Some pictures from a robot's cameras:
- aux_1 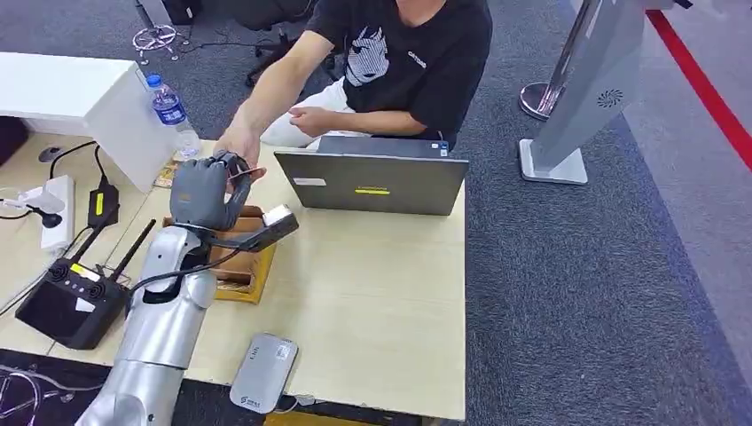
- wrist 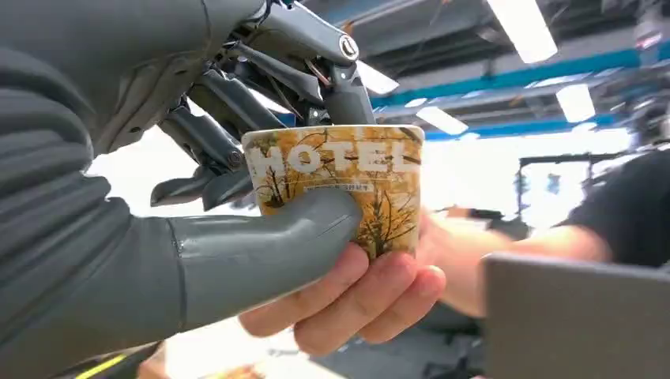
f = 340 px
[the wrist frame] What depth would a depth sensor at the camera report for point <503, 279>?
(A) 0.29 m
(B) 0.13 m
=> B
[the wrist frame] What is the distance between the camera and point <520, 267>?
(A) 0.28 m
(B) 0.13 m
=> B
